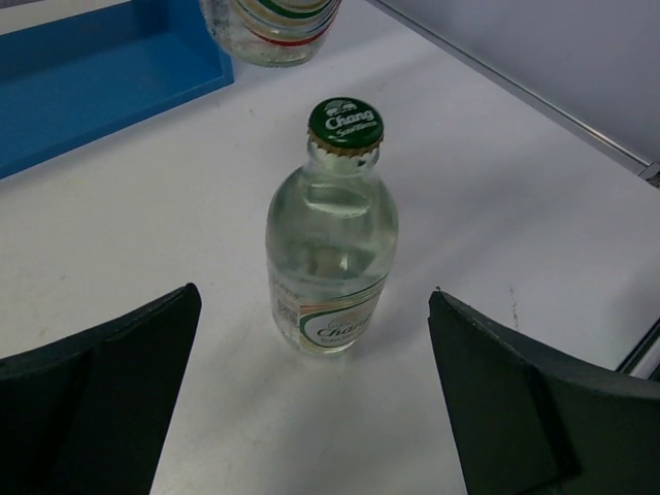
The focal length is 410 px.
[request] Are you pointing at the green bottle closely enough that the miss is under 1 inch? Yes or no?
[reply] Yes.
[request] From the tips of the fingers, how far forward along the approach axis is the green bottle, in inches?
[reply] 1.1
